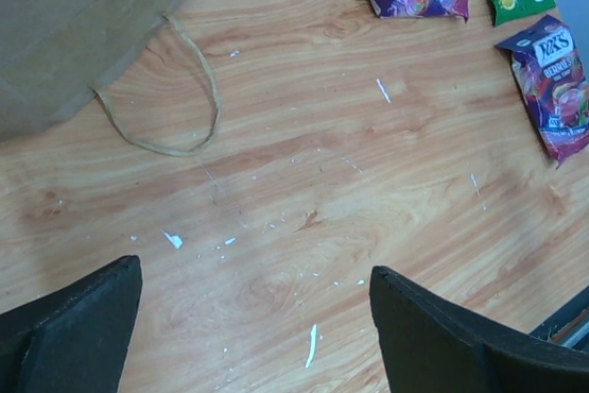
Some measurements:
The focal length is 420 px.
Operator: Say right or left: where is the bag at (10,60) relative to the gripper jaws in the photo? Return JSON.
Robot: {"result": "left"}
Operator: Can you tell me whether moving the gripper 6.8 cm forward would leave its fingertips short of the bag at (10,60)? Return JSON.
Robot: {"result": true}
